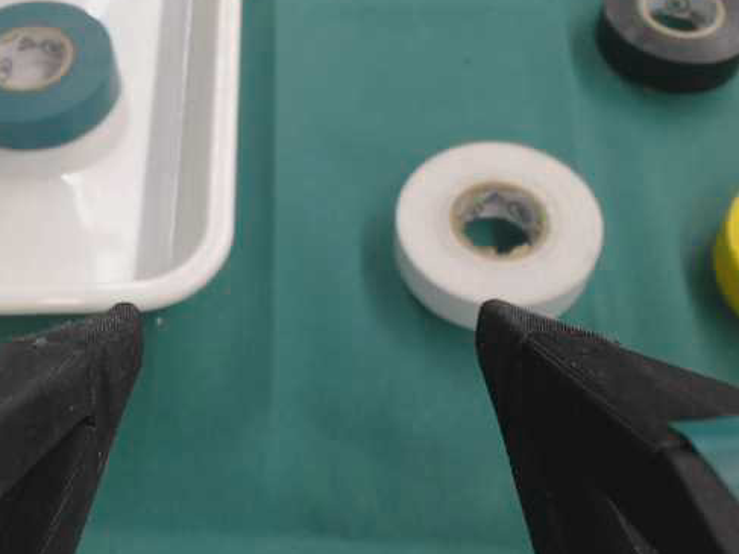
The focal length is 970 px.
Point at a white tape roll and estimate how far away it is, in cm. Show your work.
Pixel: (480, 181)
Endpoints: (397, 247), (601, 217)
Apparent size = √((601 − 397)² + (247 − 217)²) = 206 px
Real size ≈ 7.7 cm
Depth = focal length × real size ÷ apparent size = 970 × 7.7 ÷ 206 = 36.3 cm
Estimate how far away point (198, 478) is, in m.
0.33
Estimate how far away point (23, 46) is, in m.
0.42
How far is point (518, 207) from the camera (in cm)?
37.1
